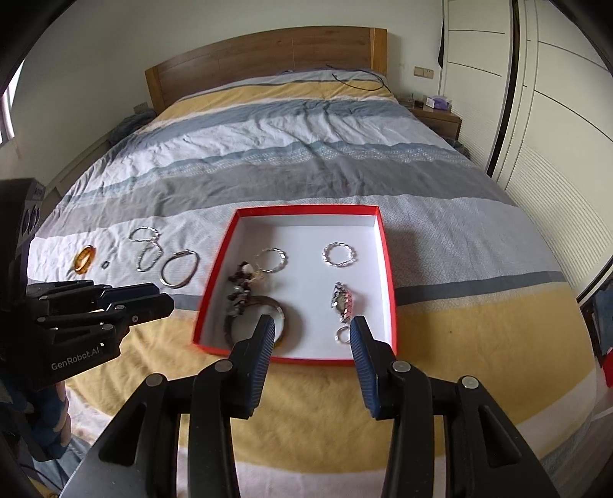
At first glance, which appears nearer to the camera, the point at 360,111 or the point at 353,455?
the point at 353,455

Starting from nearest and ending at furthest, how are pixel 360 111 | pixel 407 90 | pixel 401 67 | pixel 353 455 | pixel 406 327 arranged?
1. pixel 353 455
2. pixel 406 327
3. pixel 360 111
4. pixel 401 67
5. pixel 407 90

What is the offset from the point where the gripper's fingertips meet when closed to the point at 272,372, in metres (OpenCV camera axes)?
(-0.041, 0.076, 0.088)

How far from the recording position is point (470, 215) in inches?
13.45

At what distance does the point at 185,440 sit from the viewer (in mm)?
166

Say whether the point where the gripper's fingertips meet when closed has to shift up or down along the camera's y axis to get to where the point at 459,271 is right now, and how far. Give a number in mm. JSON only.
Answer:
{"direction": "up", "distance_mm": 23}

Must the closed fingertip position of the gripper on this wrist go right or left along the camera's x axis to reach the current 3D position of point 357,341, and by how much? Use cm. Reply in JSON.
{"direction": "right", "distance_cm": 2.0}

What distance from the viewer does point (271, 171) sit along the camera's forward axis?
0.46 metres

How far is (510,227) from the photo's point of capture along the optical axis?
322 mm

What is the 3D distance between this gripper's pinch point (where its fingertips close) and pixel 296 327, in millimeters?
131

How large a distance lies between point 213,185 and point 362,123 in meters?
0.55

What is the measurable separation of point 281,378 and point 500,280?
0.31 meters

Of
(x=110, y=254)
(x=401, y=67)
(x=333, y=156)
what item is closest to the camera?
(x=110, y=254)

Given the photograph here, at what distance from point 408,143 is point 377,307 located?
508 mm

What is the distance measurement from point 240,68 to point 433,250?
5.842 ft

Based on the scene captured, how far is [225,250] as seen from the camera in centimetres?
29.7

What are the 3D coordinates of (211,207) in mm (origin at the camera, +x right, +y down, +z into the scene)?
(-186, -100, 402)

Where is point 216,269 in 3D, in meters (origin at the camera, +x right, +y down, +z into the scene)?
(-0.116, 0.010, 0.273)

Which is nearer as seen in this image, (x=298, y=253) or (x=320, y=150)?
(x=298, y=253)

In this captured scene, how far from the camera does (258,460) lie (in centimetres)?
15.8

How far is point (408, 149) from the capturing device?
1.718 ft

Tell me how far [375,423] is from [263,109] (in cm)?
113.2

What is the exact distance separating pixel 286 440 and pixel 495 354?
244mm

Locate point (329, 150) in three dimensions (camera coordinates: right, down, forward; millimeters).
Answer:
(42, -261, 512)

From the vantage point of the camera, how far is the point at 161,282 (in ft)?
1.00

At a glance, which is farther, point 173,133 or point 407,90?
point 407,90

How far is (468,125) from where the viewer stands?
113.3 cm
